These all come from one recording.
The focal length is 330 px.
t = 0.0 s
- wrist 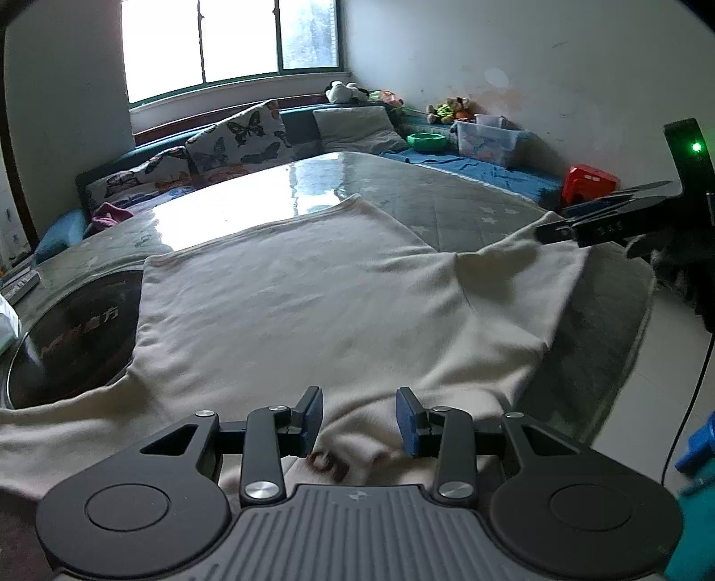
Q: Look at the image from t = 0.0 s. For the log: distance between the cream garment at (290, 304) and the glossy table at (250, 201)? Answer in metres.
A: 0.304 metres.
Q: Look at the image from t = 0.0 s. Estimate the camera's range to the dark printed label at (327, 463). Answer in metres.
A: 0.144 metres.
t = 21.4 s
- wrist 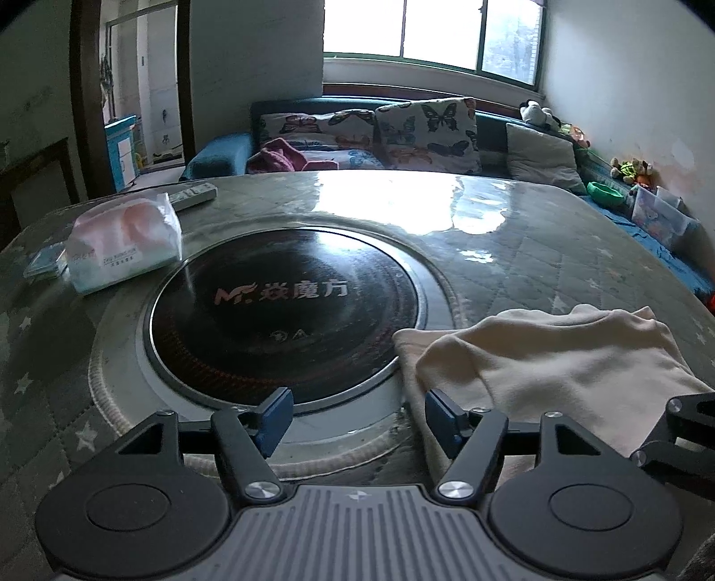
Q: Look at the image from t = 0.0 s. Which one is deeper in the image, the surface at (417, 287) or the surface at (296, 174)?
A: The surface at (296, 174).
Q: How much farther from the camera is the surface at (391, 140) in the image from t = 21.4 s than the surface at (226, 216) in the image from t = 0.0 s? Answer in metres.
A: 1.200 metres.
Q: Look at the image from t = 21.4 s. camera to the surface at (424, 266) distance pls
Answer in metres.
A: 0.316 metres.
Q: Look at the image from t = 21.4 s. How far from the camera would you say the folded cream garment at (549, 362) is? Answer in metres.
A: 0.195 metres.
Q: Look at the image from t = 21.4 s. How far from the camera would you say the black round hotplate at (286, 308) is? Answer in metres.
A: 0.257 metres.
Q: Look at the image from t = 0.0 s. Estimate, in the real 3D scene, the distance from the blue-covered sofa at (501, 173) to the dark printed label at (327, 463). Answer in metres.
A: 1.901 metres.
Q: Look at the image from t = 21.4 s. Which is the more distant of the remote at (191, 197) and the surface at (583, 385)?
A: The remote at (191, 197).
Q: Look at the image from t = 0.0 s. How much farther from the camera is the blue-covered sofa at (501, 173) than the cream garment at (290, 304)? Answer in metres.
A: 1.372 metres.
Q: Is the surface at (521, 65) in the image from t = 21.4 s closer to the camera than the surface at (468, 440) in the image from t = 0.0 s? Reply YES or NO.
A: NO.
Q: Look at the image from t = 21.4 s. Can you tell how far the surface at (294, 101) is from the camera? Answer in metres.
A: 1.547 metres.
